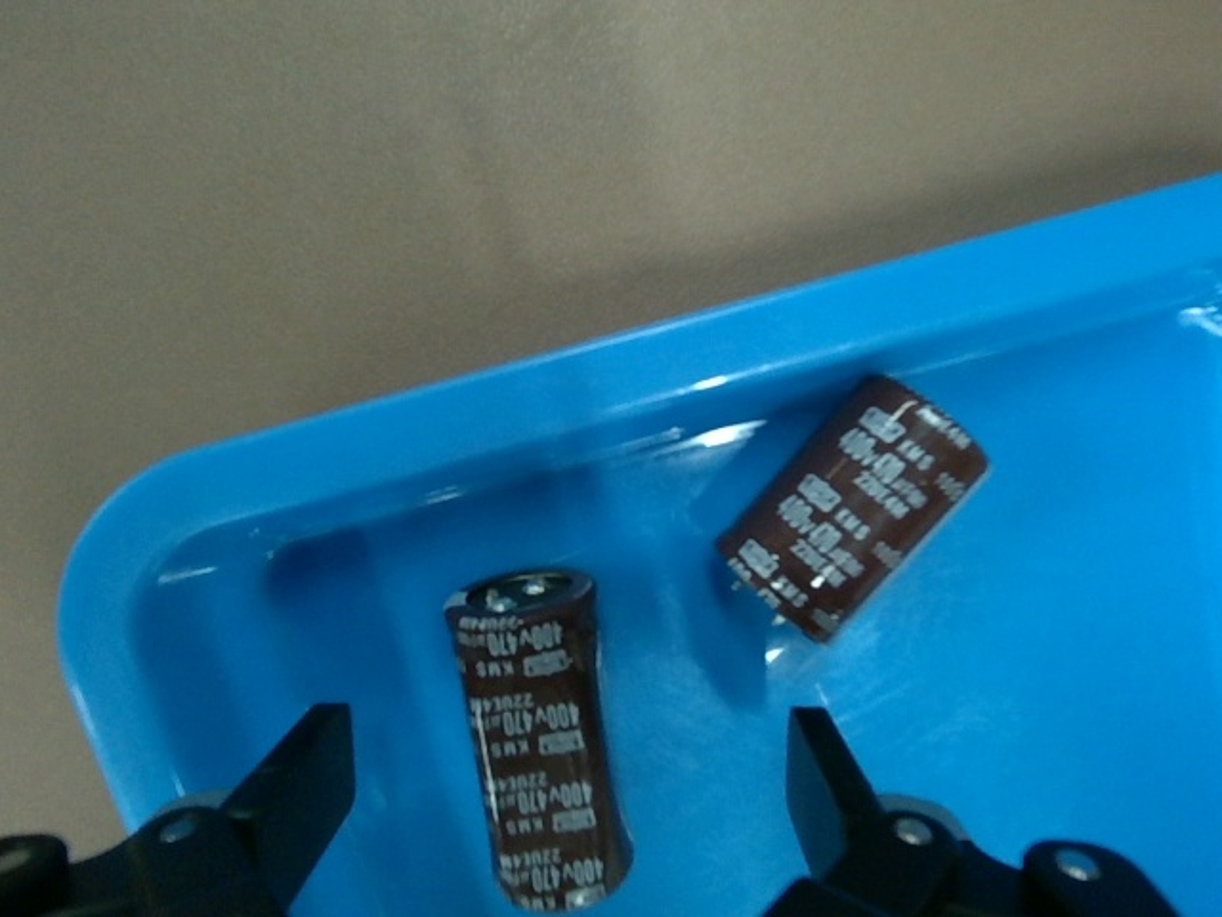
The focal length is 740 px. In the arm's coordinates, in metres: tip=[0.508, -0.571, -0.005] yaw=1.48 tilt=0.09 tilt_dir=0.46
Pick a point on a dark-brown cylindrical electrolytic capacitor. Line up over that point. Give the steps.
Dark-brown cylindrical electrolytic capacitor: at (520, 625)
Going straight down, the gripper lands at: (570, 746)
Gap right in the image ≈ -0.008 m
Gap up in the image ≈ 0.039 m
Image right, in the arm's axes = (cos(yaw), sin(yaw)) = (cos(1.48), sin(1.48)) = (0.091, 0.996)
Image up, in the arm's axes = (-sin(yaw), cos(yaw)) = (-0.996, 0.091)
Move = gap right × image right + gap up × image up = -0.008 × (0.091, 0.996) + 0.039 × (-0.996, 0.091) = (-0.040, -0.004) m
Goal = tip + move = (0.508, -0.571) + (-0.040, -0.004) = (0.468, -0.575) m
Distance to move = √((-0.040)² + (-0.004)²) = 0.040 m
Lined up already (within 0.02 m)? 0.040 ≥ 0.02, so no
